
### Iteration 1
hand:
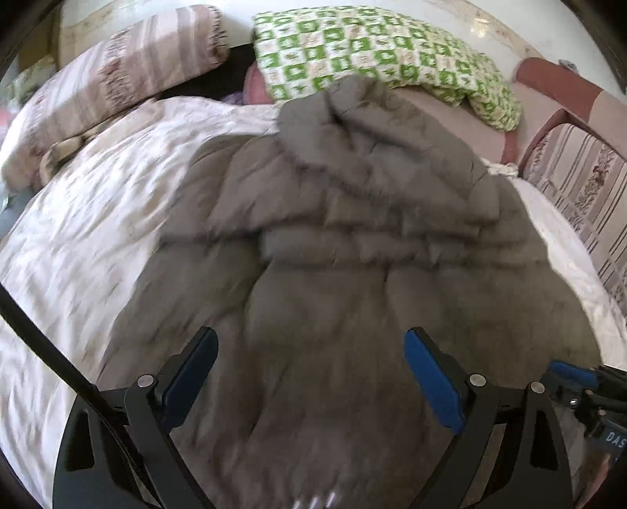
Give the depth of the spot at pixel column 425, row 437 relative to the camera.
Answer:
10.2 centimeters
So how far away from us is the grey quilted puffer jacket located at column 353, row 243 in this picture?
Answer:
18.5 centimeters
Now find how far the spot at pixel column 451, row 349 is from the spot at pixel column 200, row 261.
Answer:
19.6 centimeters

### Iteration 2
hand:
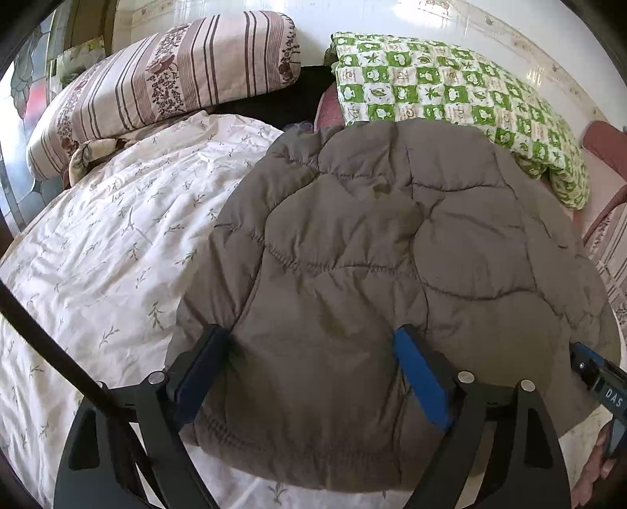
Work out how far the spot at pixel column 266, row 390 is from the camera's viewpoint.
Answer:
10.0 centimeters
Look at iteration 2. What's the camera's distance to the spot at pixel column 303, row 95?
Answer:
44.2 centimeters

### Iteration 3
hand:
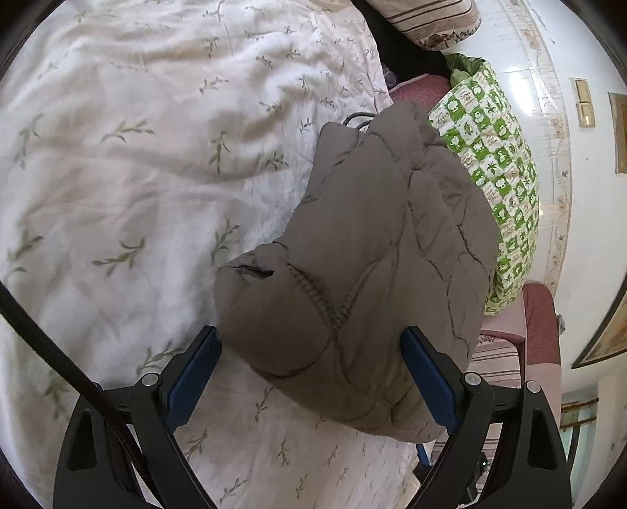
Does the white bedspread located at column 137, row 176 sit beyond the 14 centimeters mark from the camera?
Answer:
no
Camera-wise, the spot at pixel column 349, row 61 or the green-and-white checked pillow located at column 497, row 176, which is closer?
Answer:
the spot at pixel column 349, row 61
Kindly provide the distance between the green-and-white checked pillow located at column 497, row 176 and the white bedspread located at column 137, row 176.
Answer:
54.3 centimeters

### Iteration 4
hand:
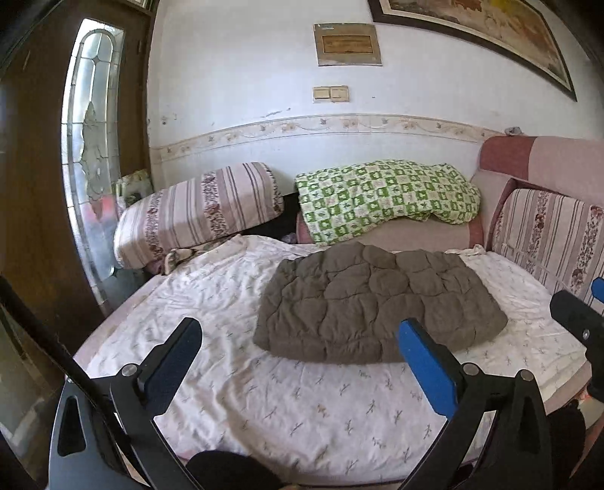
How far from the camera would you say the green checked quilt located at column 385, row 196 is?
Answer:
76.7 centimeters
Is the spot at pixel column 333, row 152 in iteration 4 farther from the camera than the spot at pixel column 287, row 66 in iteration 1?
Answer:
yes
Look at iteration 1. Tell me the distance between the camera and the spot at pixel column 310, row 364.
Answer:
13.3 centimeters
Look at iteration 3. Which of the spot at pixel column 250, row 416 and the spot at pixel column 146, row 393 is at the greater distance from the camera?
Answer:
the spot at pixel column 250, row 416
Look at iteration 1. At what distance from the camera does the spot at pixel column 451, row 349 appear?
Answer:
14.6 centimeters
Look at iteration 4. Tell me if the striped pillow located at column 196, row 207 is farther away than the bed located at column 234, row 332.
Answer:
yes
